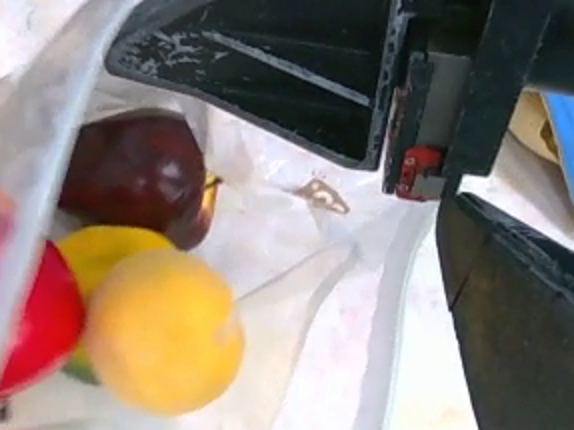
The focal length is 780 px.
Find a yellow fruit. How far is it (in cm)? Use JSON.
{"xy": [165, 341], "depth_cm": 30.3}
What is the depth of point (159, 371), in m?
0.305
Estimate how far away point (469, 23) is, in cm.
15.3
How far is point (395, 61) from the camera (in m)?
0.169
